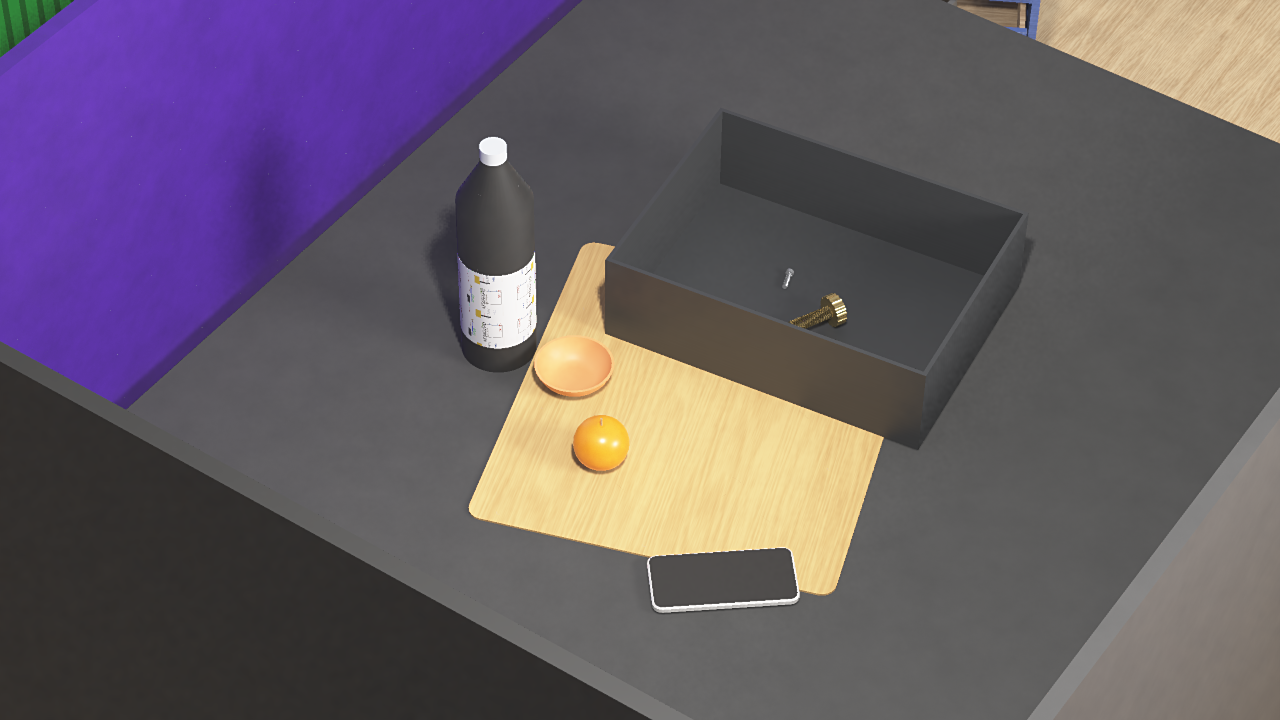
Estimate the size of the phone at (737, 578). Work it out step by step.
Physical size ≈ 16.0 cm
Endpoints: (649, 584), (796, 575)
Apparent size = √((796 - 649)² + (584 - 575)²) = 147 px
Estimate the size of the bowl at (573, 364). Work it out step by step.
Physical size ≈ 7.8 cm
Endpoints: (550, 388), (597, 341)
Apparent size = √((597 - 550)² + (388 - 341)²) = 66 px
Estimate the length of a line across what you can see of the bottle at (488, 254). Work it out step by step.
Physical size ≈ 8.6 cm
Endpoints: (457, 256), (534, 253)
Apparent size = √((534 - 457)² + (256 - 253)²) = 77 px
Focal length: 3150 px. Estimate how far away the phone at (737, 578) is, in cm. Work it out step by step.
Distance = focal length × physical size / apparent size = 3150 × 16.0 / 147 = 342.9 cm
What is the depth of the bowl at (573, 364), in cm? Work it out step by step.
Distance = focal length × physical size / apparent size = 3150 × 7.8 / 66 = 372.3 cm
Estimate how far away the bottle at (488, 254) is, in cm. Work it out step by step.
Distance = focal length × physical size / apparent size = 3150 × 8.6 / 77 = 351.8 cm
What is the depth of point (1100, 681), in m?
3.063
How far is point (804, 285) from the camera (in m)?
3.744
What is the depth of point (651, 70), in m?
4.027
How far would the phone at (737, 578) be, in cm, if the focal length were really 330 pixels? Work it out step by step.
Distance = focal length × physical size / apparent size = 330 × 16.0 / 147 = 35.9 cm
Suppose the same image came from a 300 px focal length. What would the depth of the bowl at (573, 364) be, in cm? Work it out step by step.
Distance = focal length × physical size / apparent size = 300 × 7.8 / 66 = 35.5 cm
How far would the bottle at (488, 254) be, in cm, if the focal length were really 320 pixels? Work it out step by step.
Distance = focal length × physical size / apparent size = 320 × 8.6 / 77 = 35.7 cm
